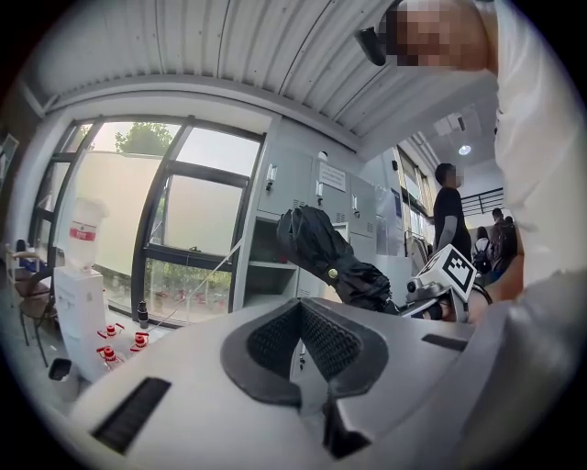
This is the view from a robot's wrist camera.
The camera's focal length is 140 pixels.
| the point at (188, 233) depth value | 122 centimeters |
| the point at (227, 234) camera distance | 136 centimeters |
| the point at (361, 255) range from camera | 90 centimeters |
| sensor-to-point at (271, 139) distance | 123 centimeters |
| the point at (238, 128) observed depth | 142 centimeters |
| range the point at (188, 233) to the point at (361, 255) | 160 centimeters |
| the point at (167, 265) distance to camera | 106 centimeters |
| the point at (206, 138) z-depth | 130 centimeters |
